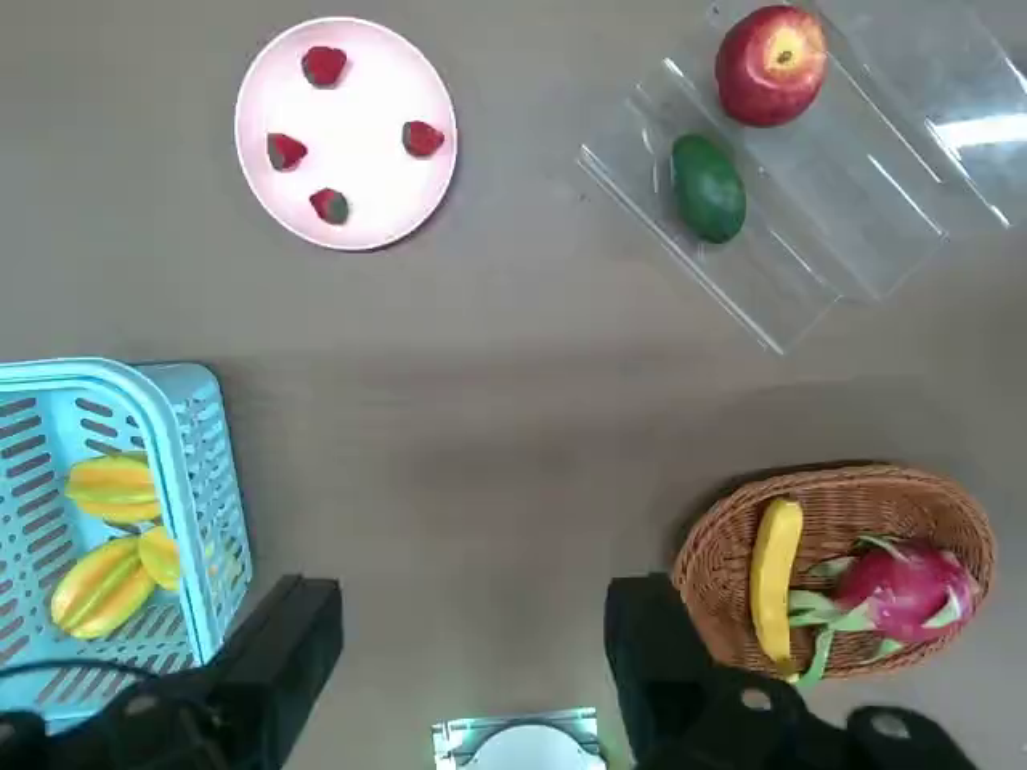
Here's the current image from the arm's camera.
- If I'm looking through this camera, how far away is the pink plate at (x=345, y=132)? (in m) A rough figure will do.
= 0.57
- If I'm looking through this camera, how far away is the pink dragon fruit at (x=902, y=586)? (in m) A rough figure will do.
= 0.62
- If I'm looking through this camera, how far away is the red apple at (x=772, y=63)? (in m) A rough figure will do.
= 0.43
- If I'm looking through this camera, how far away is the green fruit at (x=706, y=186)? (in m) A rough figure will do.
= 0.53
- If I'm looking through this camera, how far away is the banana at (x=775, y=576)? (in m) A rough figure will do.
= 0.65
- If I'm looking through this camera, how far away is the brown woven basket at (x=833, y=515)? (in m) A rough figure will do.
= 0.68
